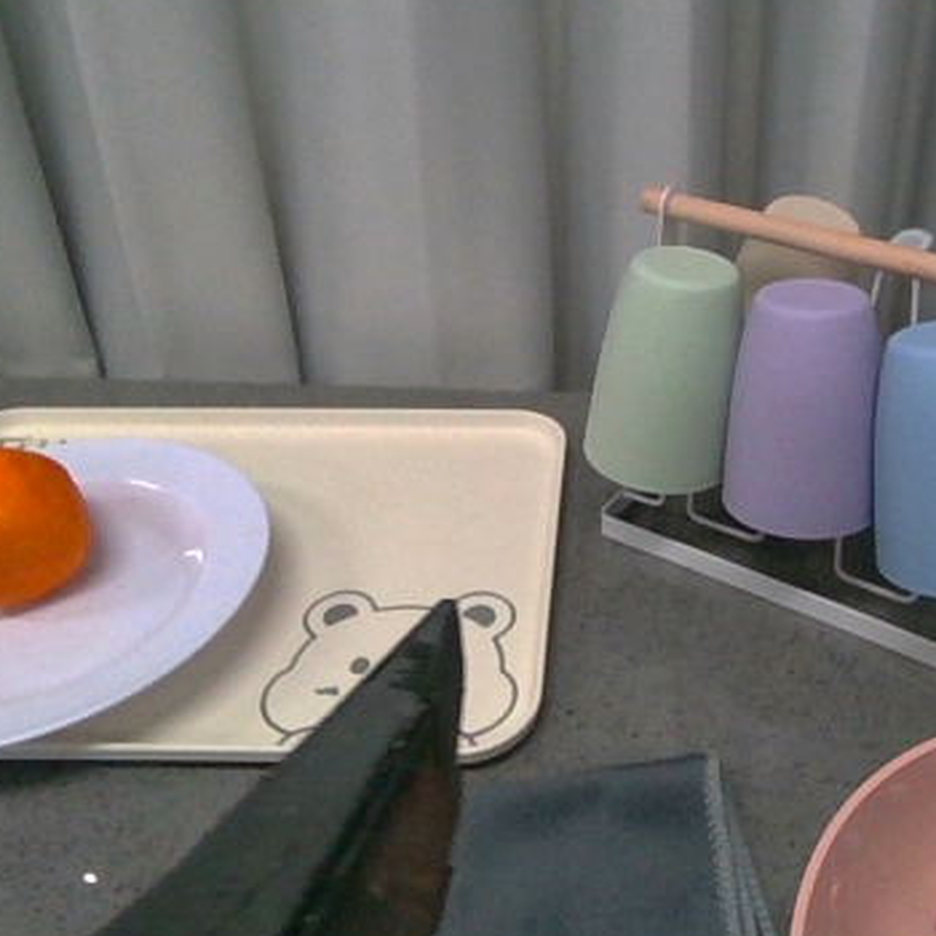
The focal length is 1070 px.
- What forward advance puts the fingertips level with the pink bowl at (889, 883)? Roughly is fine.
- 14 centimetres
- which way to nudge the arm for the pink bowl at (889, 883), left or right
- right
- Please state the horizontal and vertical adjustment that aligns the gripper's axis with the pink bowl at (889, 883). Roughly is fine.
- right by 8 centimetres / down by 24 centimetres
